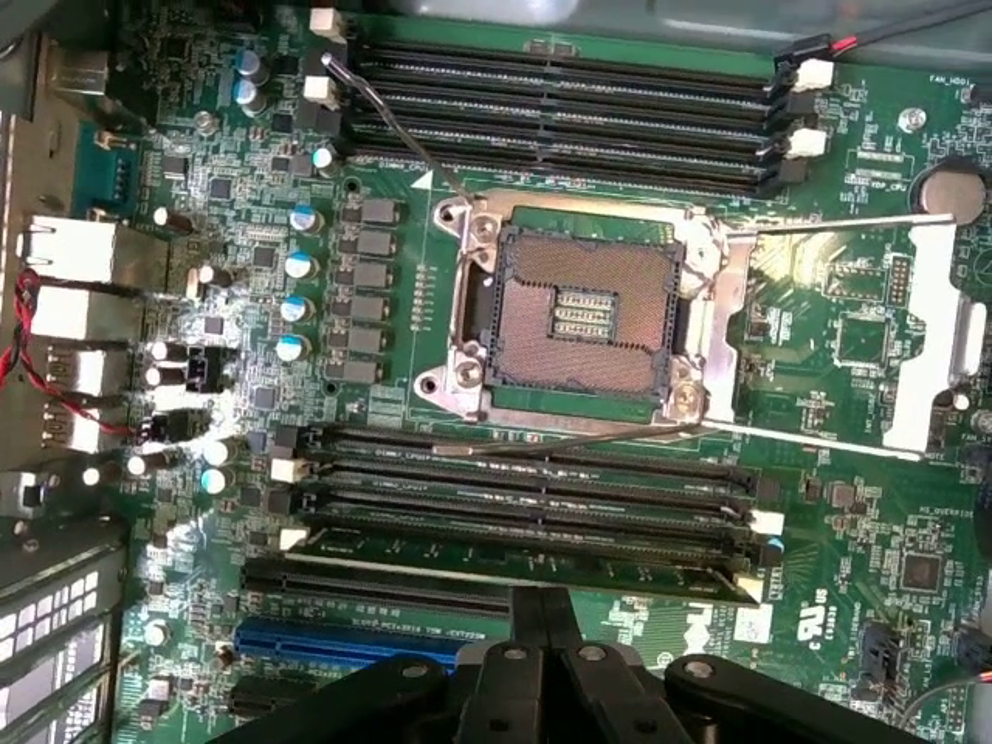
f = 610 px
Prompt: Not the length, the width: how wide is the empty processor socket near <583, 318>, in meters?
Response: It measures about 0.056 meters.

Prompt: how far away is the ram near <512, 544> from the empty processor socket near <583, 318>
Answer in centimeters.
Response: Close to 7.7 centimeters.

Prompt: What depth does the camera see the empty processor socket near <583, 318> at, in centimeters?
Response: Its depth is about 19.9 centimeters.

